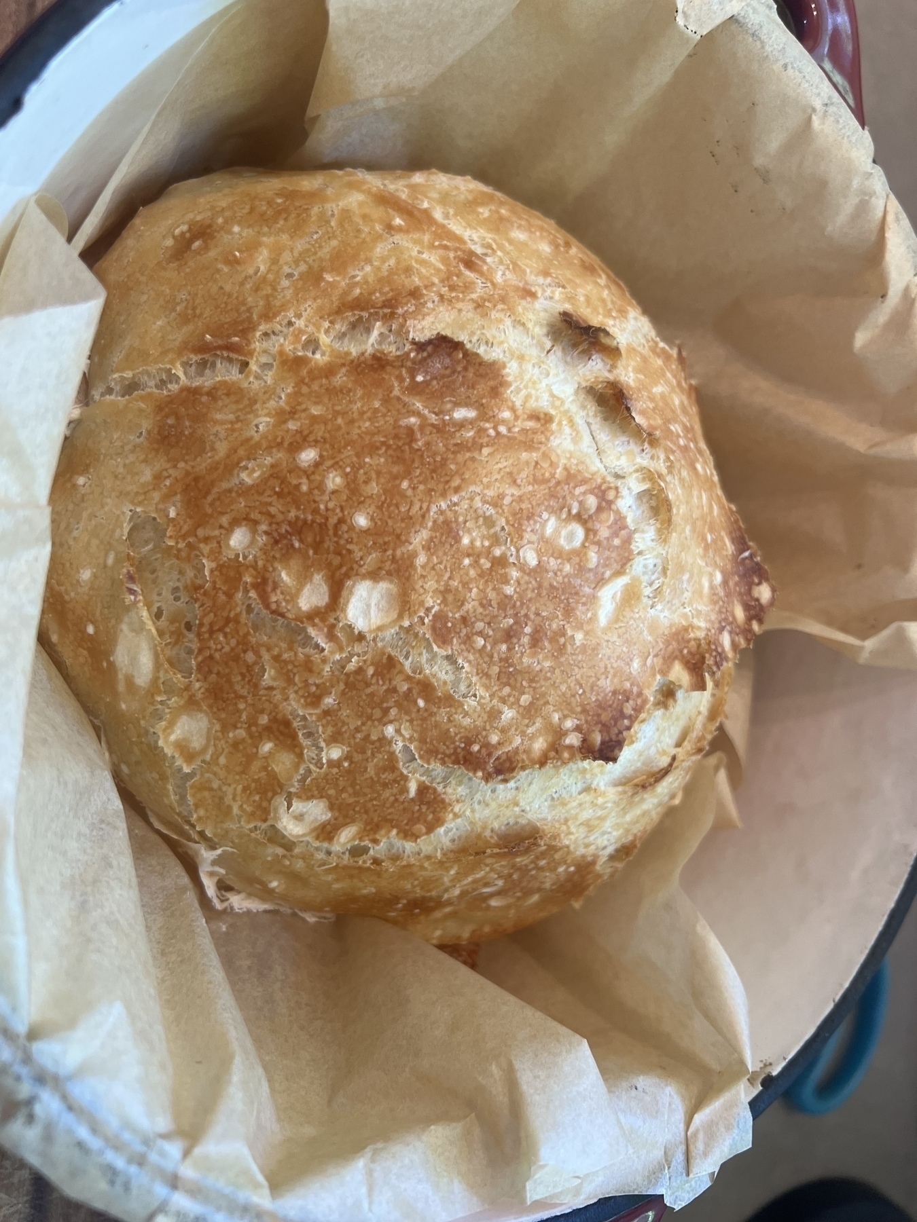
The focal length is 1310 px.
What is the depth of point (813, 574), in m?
0.414
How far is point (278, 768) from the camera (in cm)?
33.1
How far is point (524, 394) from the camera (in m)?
0.337
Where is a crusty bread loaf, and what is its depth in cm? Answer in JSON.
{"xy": [390, 550], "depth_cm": 32.1}
